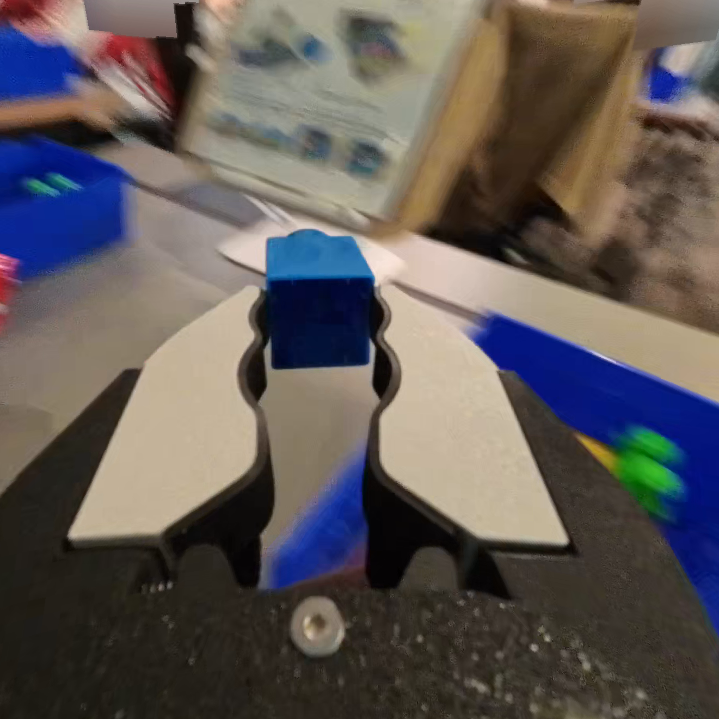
Does the point at [397, 297] sit beyond the 67 millimeters mark from the camera? (Y/N)
Y.

Estimate the distance between the camera and the point at [52, 123]. Report lengths in mm.
885 millimeters.

So is the point at [520, 1] further from the camera than 1000 millimeters, would you say? (Y/N)
Y.

Camera distance of the point at [325, 46], in mm?
452 millimeters.

The point at [315, 216] and the point at [156, 187]: which of them is farther from the lens?
The point at [156, 187].

Estimate the camera's range to the point at [531, 155]. Report lengths in mm.
1496 millimeters.

Give the 3D distance separating the point at [325, 46] and the point at [531, 155]. Report lengths in mm.
1266 millimeters.

How far apart are the point at [520, 1] and the point at [315, 216] in real space, point to point, in mm?
1310 millimeters.

